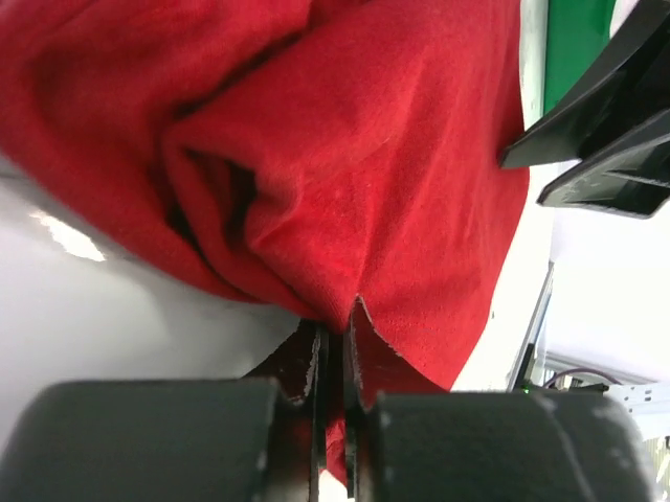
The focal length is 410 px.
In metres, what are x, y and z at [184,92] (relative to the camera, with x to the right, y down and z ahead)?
(-0.036, -0.037, 0.093)

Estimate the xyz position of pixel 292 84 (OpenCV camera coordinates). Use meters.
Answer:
(-0.013, -0.045, 0.109)

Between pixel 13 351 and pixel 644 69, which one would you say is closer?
pixel 13 351

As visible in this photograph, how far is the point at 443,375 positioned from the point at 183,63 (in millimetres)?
193

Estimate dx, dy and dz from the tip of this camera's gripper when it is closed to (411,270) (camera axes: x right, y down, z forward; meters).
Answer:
(0.033, -0.011, 0.031)

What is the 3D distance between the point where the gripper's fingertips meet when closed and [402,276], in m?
0.04

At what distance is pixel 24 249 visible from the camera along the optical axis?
7.4cm

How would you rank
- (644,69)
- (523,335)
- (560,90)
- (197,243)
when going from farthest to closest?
1. (523,335)
2. (560,90)
3. (644,69)
4. (197,243)

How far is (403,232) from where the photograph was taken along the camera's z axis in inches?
6.59

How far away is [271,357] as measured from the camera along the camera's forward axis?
9.0 centimetres

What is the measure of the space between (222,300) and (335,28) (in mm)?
85

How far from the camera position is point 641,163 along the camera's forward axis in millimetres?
230

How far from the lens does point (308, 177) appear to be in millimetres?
111

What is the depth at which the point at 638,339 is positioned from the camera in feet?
2.76

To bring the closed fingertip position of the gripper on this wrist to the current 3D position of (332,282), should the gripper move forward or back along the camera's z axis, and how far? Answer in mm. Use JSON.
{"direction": "back", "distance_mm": 33}

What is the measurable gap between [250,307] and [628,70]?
0.850 feet

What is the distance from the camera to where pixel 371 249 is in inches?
6.01

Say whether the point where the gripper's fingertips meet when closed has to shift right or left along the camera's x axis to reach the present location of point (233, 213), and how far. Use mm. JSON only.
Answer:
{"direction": "left", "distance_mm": 26}

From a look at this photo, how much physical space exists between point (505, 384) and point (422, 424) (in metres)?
0.62

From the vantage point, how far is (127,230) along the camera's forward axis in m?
0.09

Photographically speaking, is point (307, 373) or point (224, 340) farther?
point (224, 340)

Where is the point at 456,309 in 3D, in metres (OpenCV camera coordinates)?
(0.062, 0.030, 0.220)

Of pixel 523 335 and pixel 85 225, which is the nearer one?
pixel 85 225

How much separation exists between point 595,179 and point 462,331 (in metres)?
0.11

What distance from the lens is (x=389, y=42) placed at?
0.429ft

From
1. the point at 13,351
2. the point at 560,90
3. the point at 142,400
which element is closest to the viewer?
the point at 142,400
